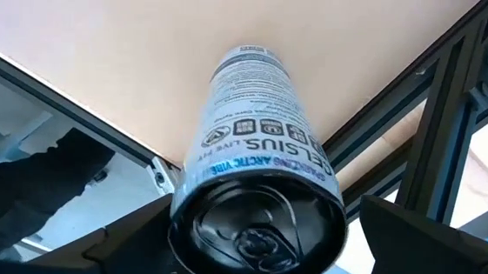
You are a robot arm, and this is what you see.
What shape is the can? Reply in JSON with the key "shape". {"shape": "cylinder"}
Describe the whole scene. A pale blue and white can with a black lid and pull tab sits in the foreground, between dark gripper parts at the bottom edge. Behind it is a plain, pinkish-cream surface bordered by black frame rails. At the left, something dark, possibly a clothed arm or leg, shows against a grey background.
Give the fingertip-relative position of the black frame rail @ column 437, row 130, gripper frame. Go 96 mm to the right, 16 mm up and 53 mm forward.
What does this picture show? A drink can with a black top and a pale blue and white printed body is seen close up between dark gripper fingers, over a pale surface with dark frame bars.
